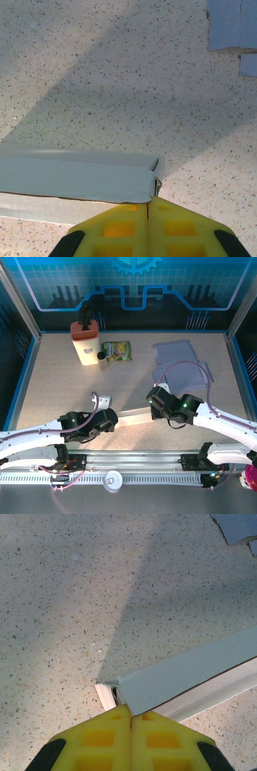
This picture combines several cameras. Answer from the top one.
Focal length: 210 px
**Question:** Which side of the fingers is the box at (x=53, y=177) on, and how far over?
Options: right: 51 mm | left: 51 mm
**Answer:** left: 51 mm

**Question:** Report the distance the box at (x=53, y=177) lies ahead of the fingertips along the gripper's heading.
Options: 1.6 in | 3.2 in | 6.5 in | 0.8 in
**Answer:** 0.8 in

